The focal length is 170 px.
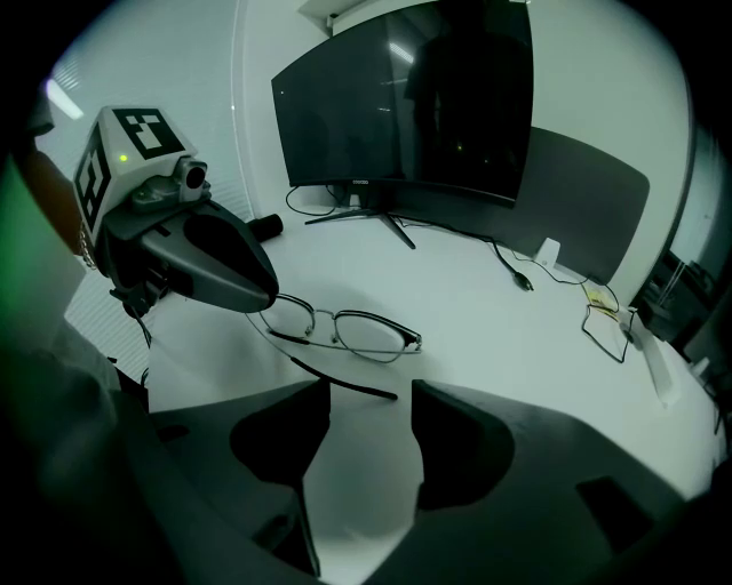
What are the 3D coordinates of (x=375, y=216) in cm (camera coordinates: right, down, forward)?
(2.0, -23.0, 49.1)

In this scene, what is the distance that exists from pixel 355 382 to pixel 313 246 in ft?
0.979

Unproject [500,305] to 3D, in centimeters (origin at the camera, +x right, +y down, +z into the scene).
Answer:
(17.1, 1.6, 19.4)

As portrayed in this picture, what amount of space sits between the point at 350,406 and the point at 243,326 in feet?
0.556

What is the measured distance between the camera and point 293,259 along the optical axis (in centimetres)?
31.1

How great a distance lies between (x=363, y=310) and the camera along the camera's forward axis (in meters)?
0.200

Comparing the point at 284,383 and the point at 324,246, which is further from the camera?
the point at 324,246

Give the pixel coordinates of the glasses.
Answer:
(356,333)

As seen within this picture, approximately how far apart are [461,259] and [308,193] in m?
0.682

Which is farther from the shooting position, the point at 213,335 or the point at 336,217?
the point at 336,217

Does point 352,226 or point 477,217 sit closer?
point 477,217

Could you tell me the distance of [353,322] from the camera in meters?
0.185

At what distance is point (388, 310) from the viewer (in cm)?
19.8

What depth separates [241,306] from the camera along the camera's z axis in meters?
0.111

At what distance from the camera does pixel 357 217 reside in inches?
19.25

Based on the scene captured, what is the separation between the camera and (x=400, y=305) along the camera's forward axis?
0.203m

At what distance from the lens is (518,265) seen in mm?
273

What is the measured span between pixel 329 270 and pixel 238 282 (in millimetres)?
174
